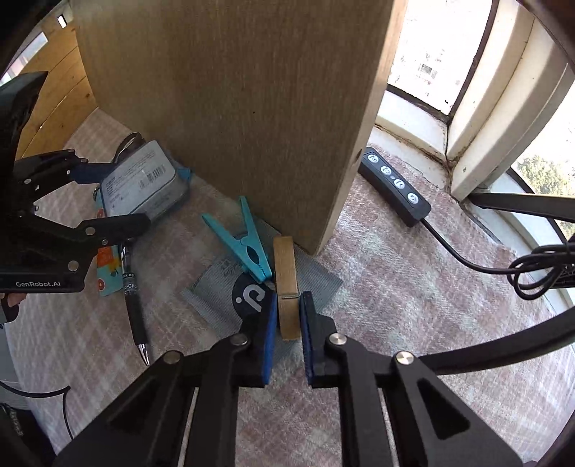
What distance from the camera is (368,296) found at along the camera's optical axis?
0.126 m

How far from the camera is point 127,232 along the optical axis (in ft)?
0.389

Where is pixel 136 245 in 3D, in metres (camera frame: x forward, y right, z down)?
(0.152, -0.126, 0.006)

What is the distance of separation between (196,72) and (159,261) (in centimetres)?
13.0

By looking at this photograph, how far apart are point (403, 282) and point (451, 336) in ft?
0.182

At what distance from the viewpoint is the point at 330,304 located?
0.127 m

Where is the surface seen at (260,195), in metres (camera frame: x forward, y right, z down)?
(0.124, -0.016, -0.024)

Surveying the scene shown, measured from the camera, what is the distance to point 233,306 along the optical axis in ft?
0.406

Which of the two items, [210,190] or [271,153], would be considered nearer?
[271,153]

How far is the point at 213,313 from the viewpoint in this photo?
0.123m

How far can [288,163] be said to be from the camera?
8.9cm

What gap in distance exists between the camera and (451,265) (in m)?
0.125

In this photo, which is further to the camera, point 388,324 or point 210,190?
point 210,190

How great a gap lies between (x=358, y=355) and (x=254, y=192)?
101mm

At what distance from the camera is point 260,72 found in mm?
61

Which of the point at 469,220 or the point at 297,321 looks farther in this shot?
the point at 469,220

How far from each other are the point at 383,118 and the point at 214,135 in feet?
0.458

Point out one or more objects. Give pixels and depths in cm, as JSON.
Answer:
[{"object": "black power strip", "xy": [395, 186], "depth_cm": 13.3}, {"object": "box", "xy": [143, 186], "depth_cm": 13.0}, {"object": "wooden clothespin", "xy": [285, 280], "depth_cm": 11.9}, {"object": "teal clothespin", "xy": [244, 244], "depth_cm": 12.4}, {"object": "pen", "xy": [133, 305], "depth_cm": 12.6}, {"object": "grey sachet", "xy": [234, 298], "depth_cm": 12.5}]
